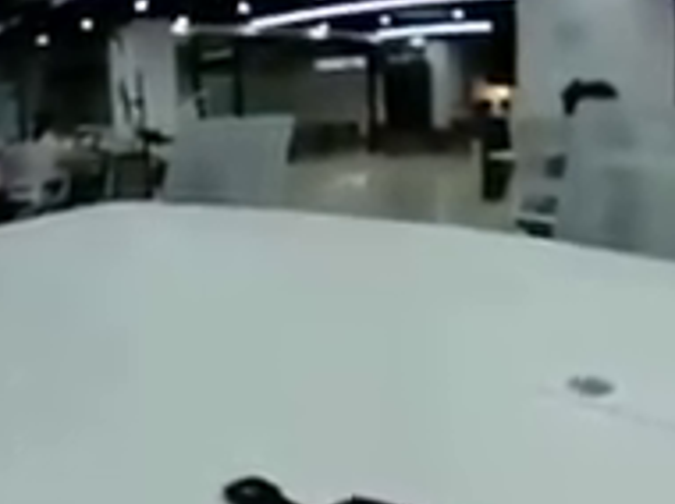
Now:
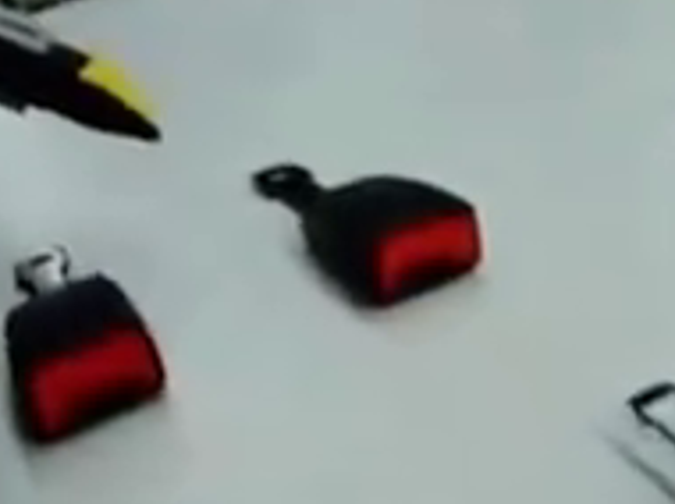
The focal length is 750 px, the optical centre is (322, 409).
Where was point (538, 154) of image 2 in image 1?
[456, 455]
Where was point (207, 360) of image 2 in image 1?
out of view
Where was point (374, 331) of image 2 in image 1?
out of view
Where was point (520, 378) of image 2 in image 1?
out of view
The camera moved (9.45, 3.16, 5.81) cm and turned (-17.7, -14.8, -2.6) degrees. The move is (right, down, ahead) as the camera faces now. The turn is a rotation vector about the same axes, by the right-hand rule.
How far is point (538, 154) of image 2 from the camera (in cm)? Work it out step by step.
In image 1: (456, 455)
Lens distortion: too large to triangulate
Depth by eye ~ 37.9 cm
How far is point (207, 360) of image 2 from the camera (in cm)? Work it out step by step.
In image 1: out of view, so can't triangulate
Depth by eye ~ 26.8 cm
